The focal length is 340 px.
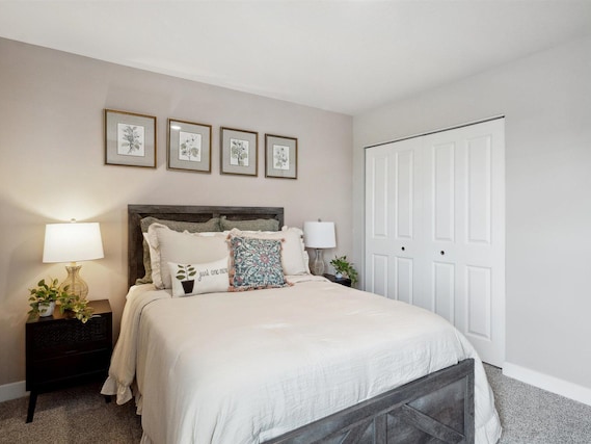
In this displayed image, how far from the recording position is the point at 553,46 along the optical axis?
2546mm

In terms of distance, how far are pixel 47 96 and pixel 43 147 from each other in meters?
0.38

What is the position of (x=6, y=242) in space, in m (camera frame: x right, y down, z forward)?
(-2.02, 0.15, 2.39)

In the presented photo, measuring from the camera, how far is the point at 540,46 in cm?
254

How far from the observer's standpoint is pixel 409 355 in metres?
1.59

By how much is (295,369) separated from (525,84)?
9.20ft

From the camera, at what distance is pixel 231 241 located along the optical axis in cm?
261

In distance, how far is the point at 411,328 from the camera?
169 cm

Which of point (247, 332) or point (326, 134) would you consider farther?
point (326, 134)

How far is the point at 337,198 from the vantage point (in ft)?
13.5

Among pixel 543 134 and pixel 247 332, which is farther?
pixel 543 134

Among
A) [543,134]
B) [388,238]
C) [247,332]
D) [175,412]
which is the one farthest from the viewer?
[388,238]

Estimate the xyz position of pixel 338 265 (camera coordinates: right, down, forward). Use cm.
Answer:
(47, 48, 378)

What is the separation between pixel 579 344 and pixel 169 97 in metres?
3.71

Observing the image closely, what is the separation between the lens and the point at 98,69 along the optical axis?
2.72m

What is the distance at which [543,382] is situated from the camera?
2.57 m

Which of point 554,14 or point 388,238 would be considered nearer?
point 554,14

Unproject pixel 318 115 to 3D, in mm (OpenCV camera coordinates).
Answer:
(261, -1216, 3952)

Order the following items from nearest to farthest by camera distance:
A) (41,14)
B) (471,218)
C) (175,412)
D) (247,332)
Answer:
(175,412), (247,332), (41,14), (471,218)

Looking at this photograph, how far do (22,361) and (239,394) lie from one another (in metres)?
2.21

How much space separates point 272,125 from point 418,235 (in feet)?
6.19

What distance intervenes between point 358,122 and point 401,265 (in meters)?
1.78

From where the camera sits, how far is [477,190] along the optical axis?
3.03 m
